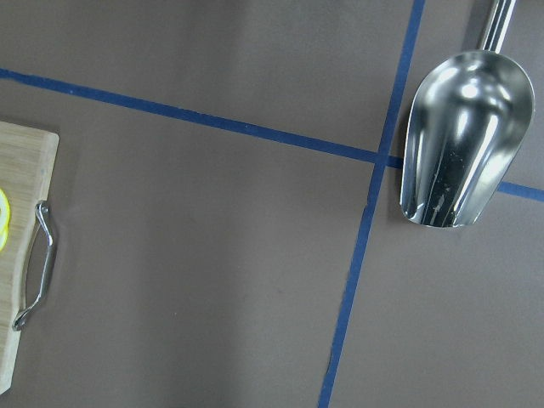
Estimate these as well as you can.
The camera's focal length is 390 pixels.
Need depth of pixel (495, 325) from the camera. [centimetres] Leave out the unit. 36.0
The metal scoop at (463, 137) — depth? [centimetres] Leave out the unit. 32.2
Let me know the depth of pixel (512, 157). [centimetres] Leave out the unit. 32.6
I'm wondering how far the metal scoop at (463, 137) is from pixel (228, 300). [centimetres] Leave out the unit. 24.7
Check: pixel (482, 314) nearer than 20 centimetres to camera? Nope.
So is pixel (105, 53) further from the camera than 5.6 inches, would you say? Yep.
